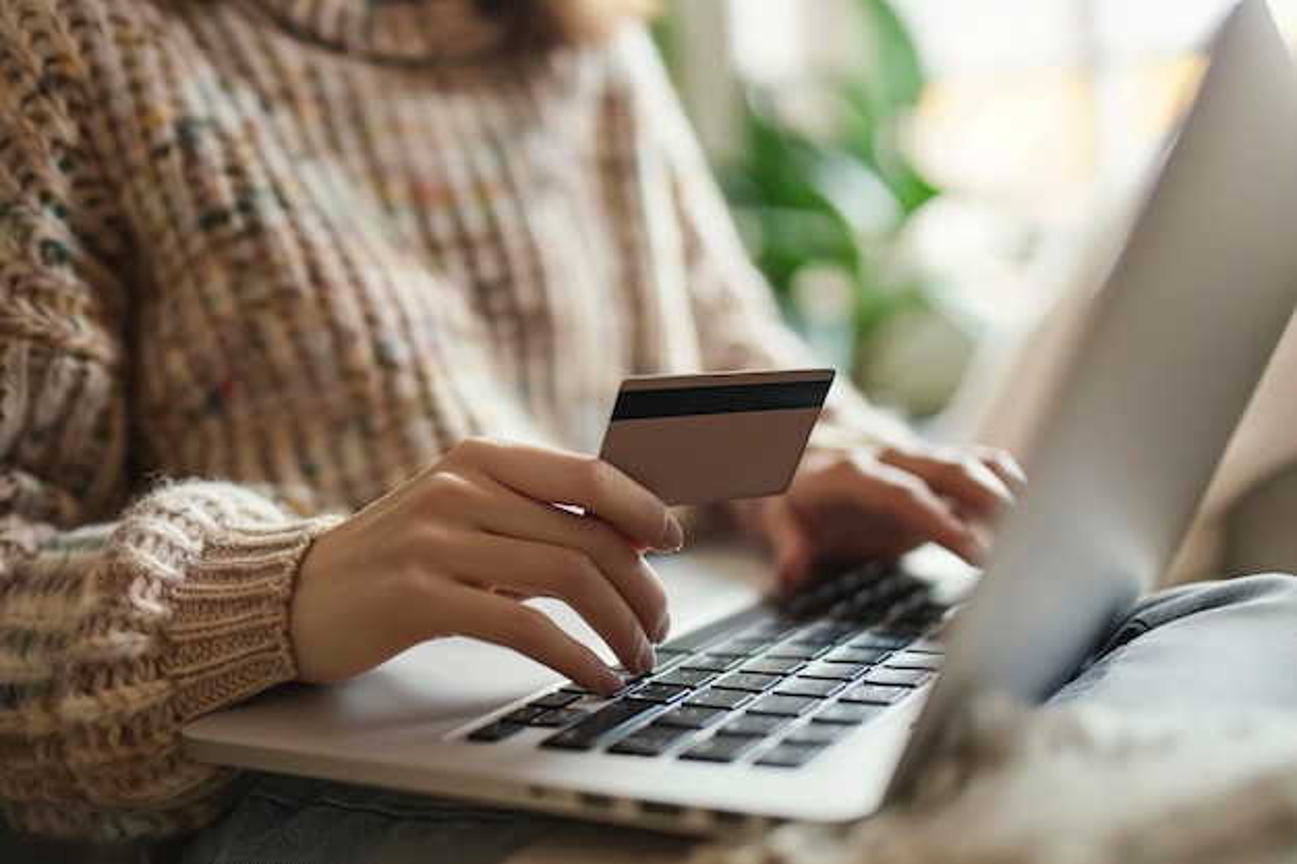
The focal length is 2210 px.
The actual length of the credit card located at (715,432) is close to 0.083 m.
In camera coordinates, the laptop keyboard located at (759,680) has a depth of 0.849 m.
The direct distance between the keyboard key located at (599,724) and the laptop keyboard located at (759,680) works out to 0.080 m.
